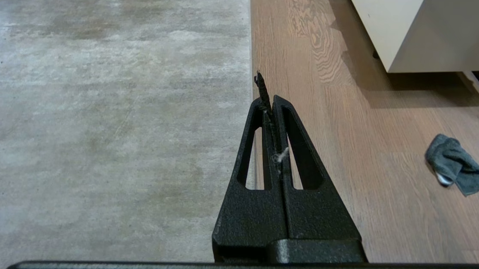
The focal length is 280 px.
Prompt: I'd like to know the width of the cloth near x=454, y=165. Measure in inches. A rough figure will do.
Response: 5 inches

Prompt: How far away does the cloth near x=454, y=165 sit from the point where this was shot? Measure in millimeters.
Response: 827 millimeters

